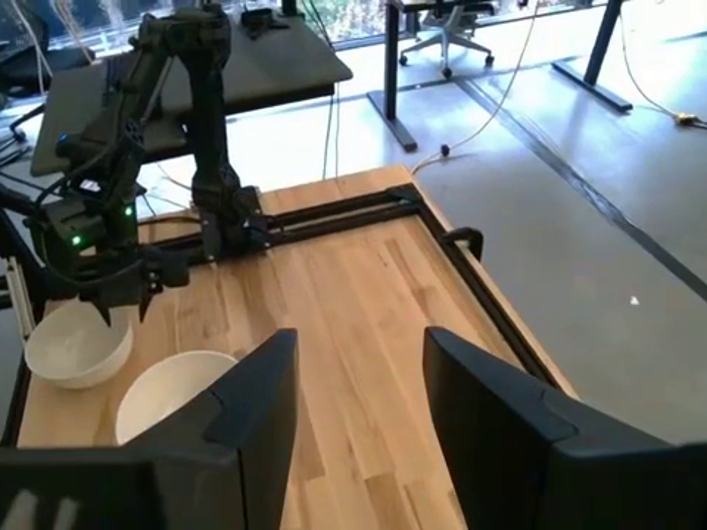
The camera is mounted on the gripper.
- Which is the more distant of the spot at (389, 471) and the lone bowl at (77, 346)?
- Of the spot at (389, 471) and the lone bowl at (77, 346), the camera is farther from the lone bowl at (77, 346).
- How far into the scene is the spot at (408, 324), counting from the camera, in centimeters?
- Measured from the camera, the spot at (408, 324) is 78.5 cm away.
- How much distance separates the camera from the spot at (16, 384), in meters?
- The spot at (16, 384) lies at roughly 0.708 m from the camera.
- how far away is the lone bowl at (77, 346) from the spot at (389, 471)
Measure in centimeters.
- The vector from the spot at (389, 471) to the lone bowl at (77, 346) has a length of 51.3 cm.
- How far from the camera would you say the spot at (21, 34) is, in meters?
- Looking through the camera, the spot at (21, 34) is about 2.812 m away.
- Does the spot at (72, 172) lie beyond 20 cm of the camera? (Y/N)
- Y
